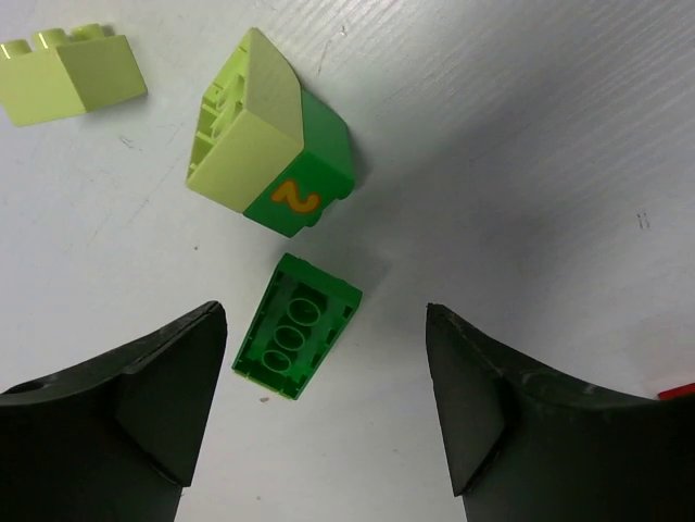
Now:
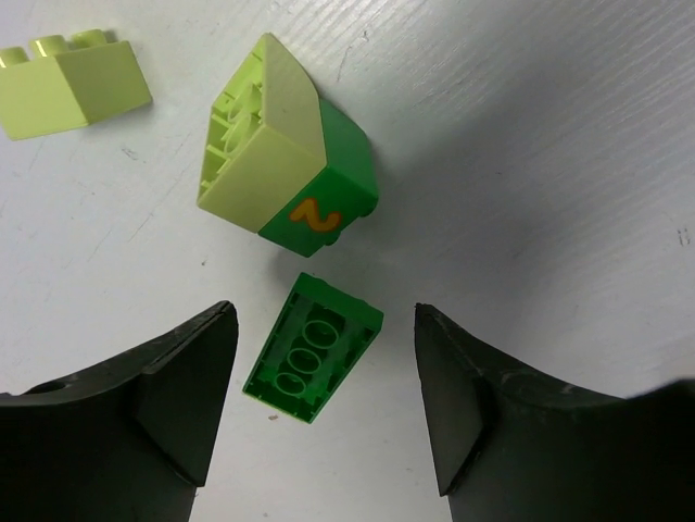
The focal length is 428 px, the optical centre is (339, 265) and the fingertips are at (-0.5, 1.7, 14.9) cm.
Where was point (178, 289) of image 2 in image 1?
[173, 272]
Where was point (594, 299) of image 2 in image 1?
[569, 285]
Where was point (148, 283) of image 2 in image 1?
[144, 267]
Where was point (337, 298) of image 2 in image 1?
[319, 277]
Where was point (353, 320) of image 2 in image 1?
[334, 298]
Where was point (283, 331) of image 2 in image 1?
[270, 309]
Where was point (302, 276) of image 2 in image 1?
[286, 256]
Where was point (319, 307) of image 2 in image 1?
[303, 286]
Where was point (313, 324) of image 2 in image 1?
[296, 302]
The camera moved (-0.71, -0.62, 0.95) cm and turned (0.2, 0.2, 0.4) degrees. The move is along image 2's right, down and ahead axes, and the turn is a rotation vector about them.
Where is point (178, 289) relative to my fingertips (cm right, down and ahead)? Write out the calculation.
Match in image 1: (173, 272)
Lens distortion: small, but the point shifts too little to triangulate reliably
Depth by eye ≈ 19.5 cm
Right of the camera = (x − centre x) × depth ÷ focal length = (178 − 339) × 19.5 ÷ 428 = -7.3 cm
Down from the camera = (y − centre y) × depth ÷ focal length = (289 − 265) × 19.5 ÷ 428 = 1.1 cm
Offset = (right, down, depth) − fingertips = (-7.3, 1.1, 19.5) − (-0.5, 1.7, 14.9) = (-6.8, -0.6, 4.6) cm
Would the fingertips close on that exact spot? no
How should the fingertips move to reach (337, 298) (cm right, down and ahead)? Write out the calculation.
Match in image 1: (319, 277)
Lens distortion: small
Corrected for the turn = (319, 277) rotated by (-0.2, -0.2, -0.4) degrees = (318, 279)
Parallax in x = 318 − 337 = -19 px
Pixels from centre = 318 − 339 = -21 px
Depth = (focal length × move right − pixels from centre × move ahead) ÷ parallax = (428 × (-0.71) − (-21) × 0.95) ÷ (-19) = (-303.88 − (-19.95)) ÷ (-19) = -283.93 ÷ (-19) = 14.9 cm
Right of the camera = (x − centre x) × depth ÷ focal length = (337 − 339) × 14.9 ÷ 428 = -0.1 cm
Down from the camera = (y − centre y) × depth ÷ focal length = (298 − 265) × 14.9 ÷ 428 = 1.1 cm
Offset = (right, down, depth) − fingertips = (-0.1, 1.1, 14.9) − (-0.5, 1.7, 14.9) = (0.4, -0.6, 0.0) cm
Would the fingertips close on that exact spot? yes
